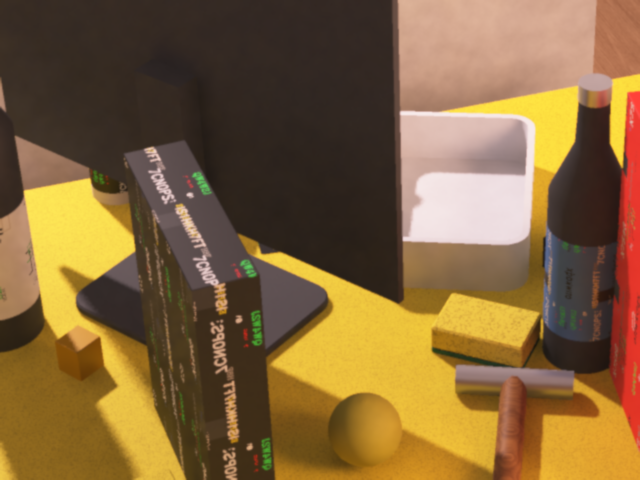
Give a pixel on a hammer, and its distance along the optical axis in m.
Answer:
(512,405), 1.706 m

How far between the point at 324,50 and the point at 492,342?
0.357m

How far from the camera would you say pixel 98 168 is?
1.883 m

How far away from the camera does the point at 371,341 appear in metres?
1.831

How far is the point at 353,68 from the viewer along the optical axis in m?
1.575

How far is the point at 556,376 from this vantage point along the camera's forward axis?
1736 millimetres

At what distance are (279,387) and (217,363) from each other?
0.992ft

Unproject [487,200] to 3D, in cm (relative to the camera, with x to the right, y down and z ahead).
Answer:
(18.1, -4.3, 201.3)

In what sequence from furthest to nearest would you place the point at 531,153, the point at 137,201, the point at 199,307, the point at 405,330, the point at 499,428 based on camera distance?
the point at 531,153 → the point at 405,330 → the point at 499,428 → the point at 137,201 → the point at 199,307

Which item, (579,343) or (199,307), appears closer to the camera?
(199,307)

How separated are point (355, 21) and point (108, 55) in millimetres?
330

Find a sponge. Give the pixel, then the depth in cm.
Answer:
(485, 332), 178.4 cm

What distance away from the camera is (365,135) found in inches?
63.26

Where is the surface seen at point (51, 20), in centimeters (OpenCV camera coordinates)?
(-26.1, -21.3, 181.1)

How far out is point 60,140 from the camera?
6.237 feet

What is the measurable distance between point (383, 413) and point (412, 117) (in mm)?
500

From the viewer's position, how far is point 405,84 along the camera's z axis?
93.13 inches

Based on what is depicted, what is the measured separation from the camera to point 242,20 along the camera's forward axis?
64.35 inches

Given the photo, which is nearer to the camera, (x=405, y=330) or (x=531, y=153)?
(x=405, y=330)
